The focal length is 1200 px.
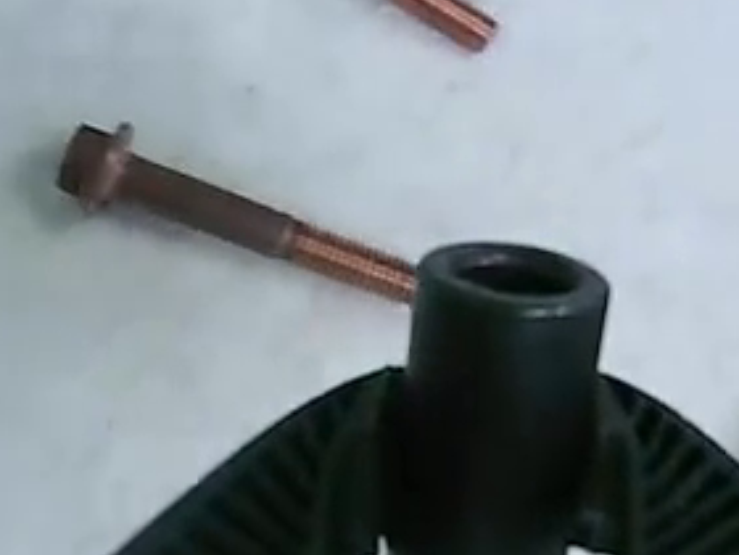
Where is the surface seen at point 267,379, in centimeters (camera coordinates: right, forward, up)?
(-2.0, 24.6, -2.0)

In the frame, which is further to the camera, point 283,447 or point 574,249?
point 574,249

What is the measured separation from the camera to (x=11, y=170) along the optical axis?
0.26m

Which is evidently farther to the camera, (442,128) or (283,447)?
(442,128)

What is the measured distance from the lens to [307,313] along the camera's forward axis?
0.25 metres

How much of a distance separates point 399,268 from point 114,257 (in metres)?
0.06

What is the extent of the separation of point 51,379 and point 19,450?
1.4 centimetres

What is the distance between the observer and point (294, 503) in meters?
0.11

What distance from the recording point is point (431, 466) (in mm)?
125

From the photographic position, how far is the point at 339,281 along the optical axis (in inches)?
9.82

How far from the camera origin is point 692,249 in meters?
0.27

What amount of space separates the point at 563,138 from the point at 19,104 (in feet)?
0.38

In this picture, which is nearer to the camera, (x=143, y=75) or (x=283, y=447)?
(x=283, y=447)

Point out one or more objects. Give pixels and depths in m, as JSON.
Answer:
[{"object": "black sleeve", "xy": [489, 429], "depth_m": 0.121}]

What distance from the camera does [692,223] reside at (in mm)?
267

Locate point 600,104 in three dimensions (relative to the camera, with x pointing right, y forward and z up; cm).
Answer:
(5.4, 27.4, 4.0)

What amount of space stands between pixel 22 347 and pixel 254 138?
63 mm

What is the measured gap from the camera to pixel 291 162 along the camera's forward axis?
26.2cm
